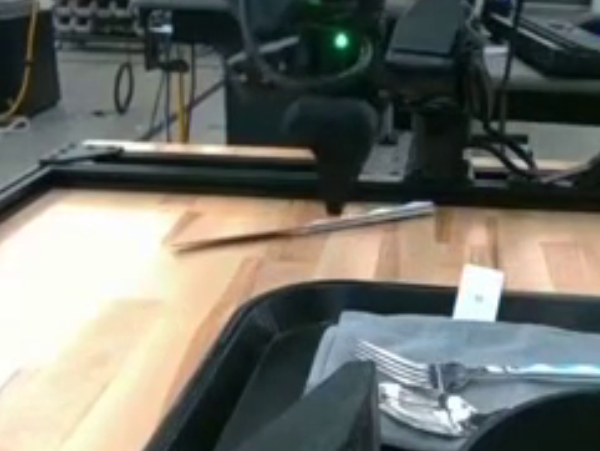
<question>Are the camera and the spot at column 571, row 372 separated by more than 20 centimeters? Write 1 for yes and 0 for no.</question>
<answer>1</answer>
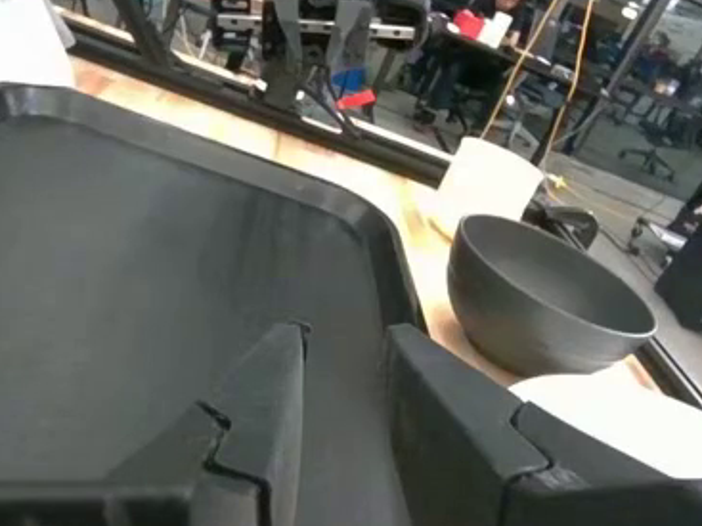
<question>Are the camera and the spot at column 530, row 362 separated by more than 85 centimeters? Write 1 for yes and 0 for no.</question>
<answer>0</answer>
